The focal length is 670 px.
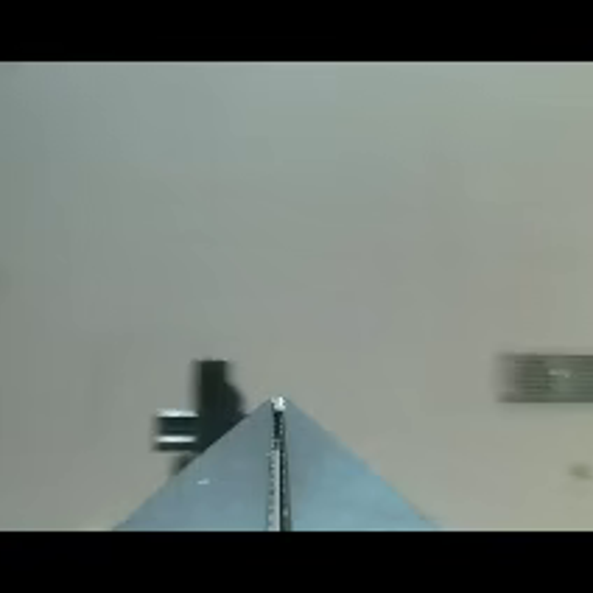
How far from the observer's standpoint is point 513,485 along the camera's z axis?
1.389ft

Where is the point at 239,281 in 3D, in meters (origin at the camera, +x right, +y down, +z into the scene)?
(-0.036, -0.010, 0.423)

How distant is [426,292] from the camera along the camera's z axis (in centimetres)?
43.3

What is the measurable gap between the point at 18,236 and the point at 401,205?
0.801 feet

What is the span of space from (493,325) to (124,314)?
0.768 feet

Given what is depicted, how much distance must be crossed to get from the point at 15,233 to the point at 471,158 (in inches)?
11.67

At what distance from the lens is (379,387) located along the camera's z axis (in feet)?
1.389

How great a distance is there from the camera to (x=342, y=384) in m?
0.421

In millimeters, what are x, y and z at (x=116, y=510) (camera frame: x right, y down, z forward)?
(-109, 129, 399)

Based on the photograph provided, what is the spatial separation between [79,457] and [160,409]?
56mm

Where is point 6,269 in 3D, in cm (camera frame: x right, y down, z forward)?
(-18.0, -1.7, 41.3)

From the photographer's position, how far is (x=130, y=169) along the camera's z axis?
16.83 inches

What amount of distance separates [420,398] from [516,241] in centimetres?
12.0

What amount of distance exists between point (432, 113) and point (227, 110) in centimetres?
13.4

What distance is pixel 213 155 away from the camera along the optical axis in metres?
0.432

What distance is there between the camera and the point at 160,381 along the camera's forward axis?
411mm

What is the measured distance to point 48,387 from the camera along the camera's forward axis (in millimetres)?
405

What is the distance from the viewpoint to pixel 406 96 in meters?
0.448
